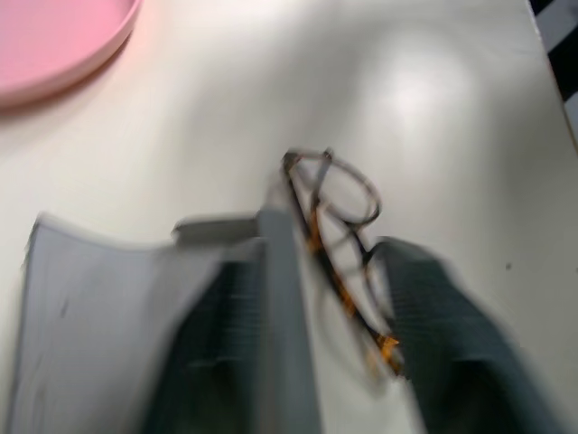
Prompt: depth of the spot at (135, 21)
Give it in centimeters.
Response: 23.9 centimeters, roughly.

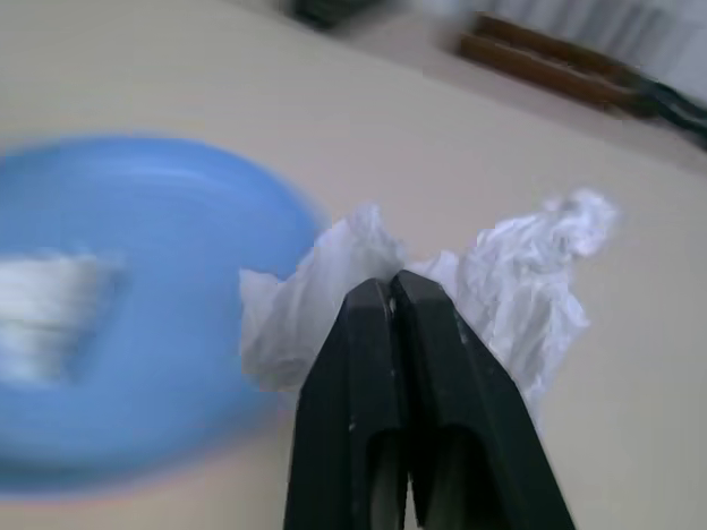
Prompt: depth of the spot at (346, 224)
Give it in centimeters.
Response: 11.3 centimeters, roughly.

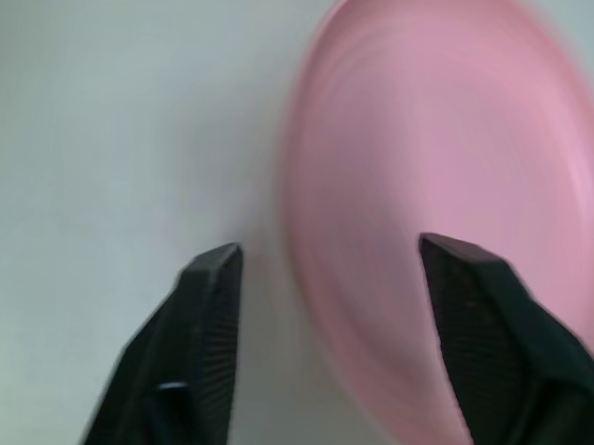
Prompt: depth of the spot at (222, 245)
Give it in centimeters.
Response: 10.6 centimeters, roughly.

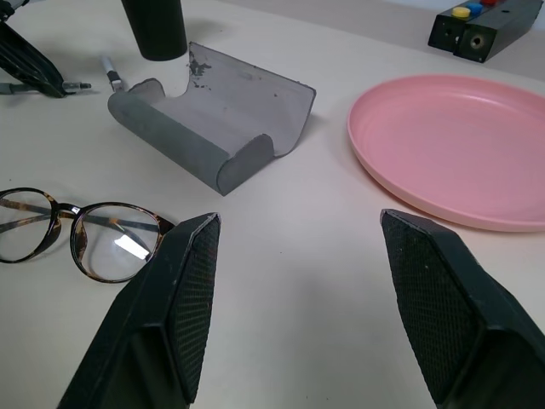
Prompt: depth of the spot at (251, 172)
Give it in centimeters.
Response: 25.0 centimeters, roughly.

